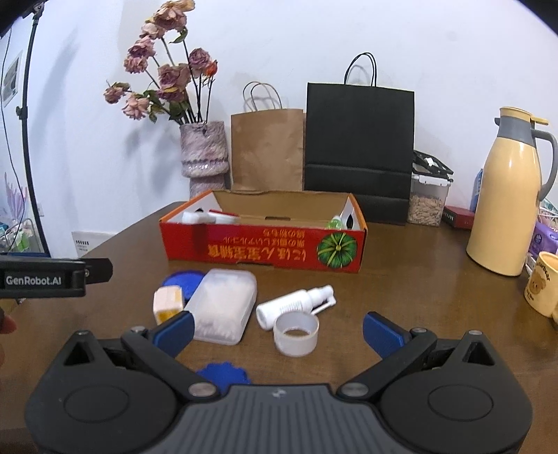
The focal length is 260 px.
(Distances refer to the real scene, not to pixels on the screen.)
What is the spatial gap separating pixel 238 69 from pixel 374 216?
56.7cm

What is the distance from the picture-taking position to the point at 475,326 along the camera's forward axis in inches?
10.24

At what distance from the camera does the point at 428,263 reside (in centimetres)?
41.5

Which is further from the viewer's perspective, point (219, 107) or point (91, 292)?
point (219, 107)

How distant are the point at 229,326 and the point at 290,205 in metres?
0.396

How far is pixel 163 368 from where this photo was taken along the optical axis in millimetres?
63

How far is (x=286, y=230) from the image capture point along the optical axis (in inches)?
14.73

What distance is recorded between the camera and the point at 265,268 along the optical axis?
40.8cm

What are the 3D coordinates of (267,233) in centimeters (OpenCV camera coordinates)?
(-1.9, -2.7, 38.1)

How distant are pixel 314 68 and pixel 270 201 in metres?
0.402

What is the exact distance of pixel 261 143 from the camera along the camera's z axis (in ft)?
2.099

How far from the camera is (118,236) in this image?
0.543 m

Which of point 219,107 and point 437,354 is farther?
point 219,107

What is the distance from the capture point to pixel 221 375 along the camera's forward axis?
204mm

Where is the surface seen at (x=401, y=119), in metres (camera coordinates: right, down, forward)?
(0.278, -0.304, 0.490)

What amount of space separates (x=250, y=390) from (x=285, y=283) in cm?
31.4

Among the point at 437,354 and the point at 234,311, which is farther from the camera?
the point at 234,311

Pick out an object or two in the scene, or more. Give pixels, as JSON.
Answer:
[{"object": "bear mug", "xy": [542, 290]}]
